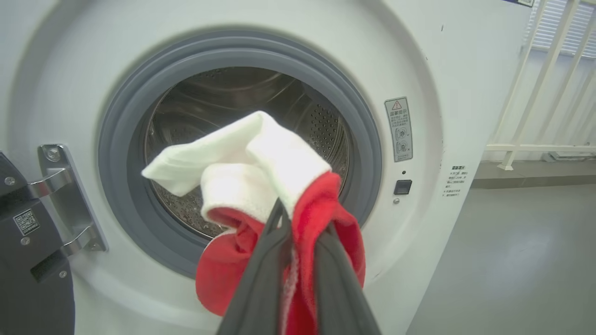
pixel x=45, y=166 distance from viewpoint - 21 centimetres
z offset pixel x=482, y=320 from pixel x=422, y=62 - 36 centimetres
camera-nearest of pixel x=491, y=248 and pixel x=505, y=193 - pixel x=491, y=248
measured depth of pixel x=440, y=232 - 33 centimetres
